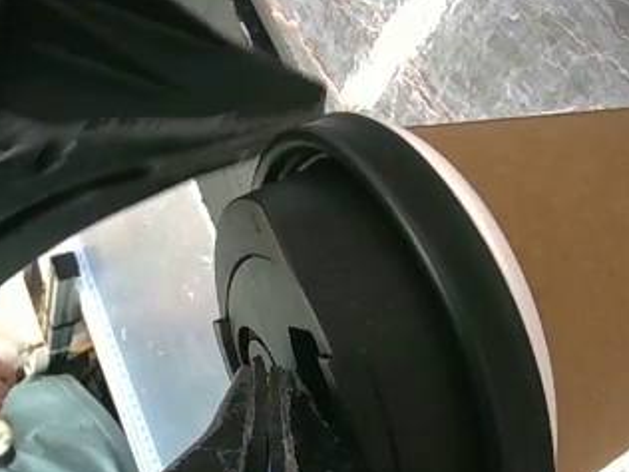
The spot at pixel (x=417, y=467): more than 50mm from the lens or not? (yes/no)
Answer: Yes.
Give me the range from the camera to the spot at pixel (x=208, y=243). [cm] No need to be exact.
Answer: 46cm.
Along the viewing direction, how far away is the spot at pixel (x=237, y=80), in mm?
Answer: 194mm.
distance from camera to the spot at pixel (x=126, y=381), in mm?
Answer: 753mm.
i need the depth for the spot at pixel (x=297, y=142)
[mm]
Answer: 137mm.
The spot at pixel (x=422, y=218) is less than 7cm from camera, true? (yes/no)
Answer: No.
